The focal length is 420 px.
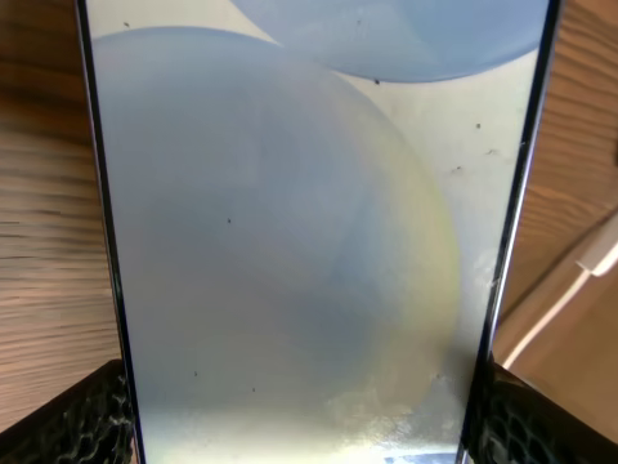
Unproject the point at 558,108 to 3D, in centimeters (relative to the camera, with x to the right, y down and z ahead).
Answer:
(15.1, -7.5, 25.3)

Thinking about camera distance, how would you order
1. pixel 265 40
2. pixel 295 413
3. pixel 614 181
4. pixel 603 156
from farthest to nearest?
pixel 614 181, pixel 603 156, pixel 295 413, pixel 265 40

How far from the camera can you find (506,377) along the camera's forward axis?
80 millimetres

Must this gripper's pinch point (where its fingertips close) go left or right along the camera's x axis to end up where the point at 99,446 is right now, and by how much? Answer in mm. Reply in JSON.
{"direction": "left", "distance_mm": 39}

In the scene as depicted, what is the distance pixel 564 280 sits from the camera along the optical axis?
0.55m

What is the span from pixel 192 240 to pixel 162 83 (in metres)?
0.03

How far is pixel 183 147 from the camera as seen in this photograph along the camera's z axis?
0.07 metres

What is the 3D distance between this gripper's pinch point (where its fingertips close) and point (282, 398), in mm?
12

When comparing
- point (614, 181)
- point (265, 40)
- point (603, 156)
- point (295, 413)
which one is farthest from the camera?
point (614, 181)

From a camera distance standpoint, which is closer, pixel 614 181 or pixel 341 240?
pixel 341 240

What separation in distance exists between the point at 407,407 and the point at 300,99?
64mm

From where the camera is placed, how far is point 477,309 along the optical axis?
3.11 inches

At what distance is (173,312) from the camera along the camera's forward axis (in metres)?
0.08

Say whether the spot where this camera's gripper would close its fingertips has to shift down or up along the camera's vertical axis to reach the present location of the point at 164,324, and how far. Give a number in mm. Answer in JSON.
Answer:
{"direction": "up", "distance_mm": 17}

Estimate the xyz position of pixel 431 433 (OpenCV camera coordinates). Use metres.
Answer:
(0.026, 0.043, 0.089)

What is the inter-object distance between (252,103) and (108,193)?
0.094 feet

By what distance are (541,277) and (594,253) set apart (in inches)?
3.84

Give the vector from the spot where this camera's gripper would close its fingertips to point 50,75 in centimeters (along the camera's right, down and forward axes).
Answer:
(-6.0, -7.1, 0.3)

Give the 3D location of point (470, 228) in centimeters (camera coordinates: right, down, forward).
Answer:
(2.8, -0.1, 7.3)

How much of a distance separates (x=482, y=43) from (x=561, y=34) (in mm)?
190

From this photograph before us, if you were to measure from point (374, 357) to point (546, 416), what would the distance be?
0.03 meters

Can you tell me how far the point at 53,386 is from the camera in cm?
15.7

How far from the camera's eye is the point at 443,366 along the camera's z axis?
0.08m

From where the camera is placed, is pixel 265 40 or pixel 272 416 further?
pixel 272 416

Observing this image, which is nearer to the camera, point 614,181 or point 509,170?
point 509,170

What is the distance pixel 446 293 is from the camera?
7.7 cm

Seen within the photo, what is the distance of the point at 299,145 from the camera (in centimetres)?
6.7
